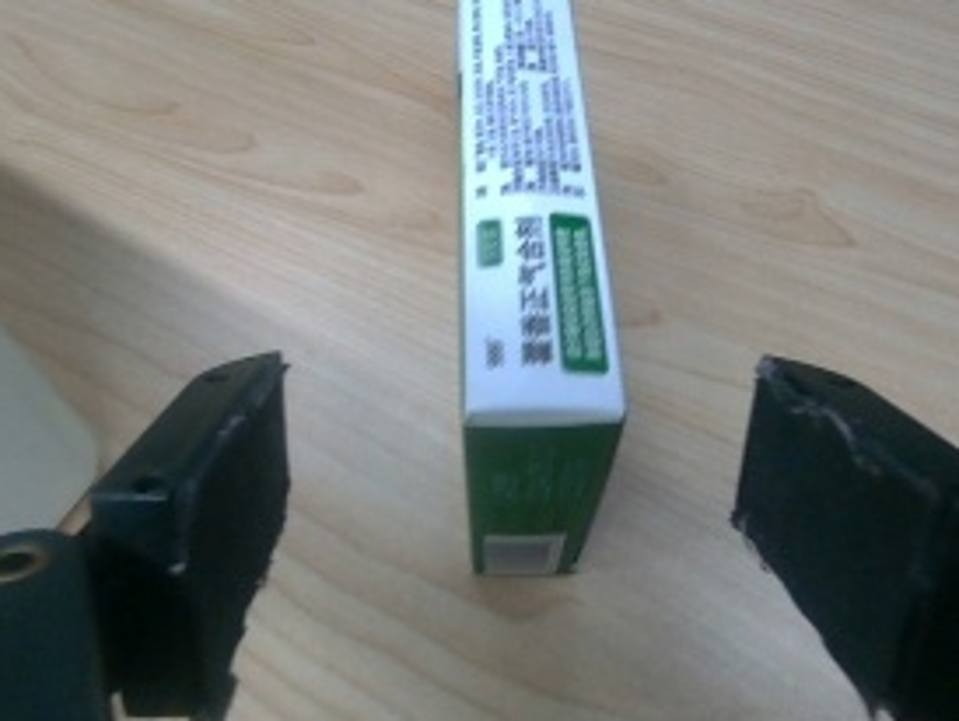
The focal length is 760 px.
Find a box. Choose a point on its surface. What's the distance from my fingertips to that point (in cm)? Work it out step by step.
Where the fingertips would meet: pixel (499, 418), depth ≈ 11.2 cm
Box: pixel (540, 362), depth ≈ 13.2 cm
Forward = object depth − fingertip depth = 13.2 − 11.2 = 2.0 cm
Right of the fingertips ≈ 0.9 cm
Down from the fingertips ≈ -0.9 cm
Distance = √(forward² + right² + down²) = √(2.0² + 0.9² + (-0.9)²) = 2.4 cm
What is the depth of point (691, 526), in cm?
21.1
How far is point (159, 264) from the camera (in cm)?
26.6
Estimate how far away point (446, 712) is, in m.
0.189
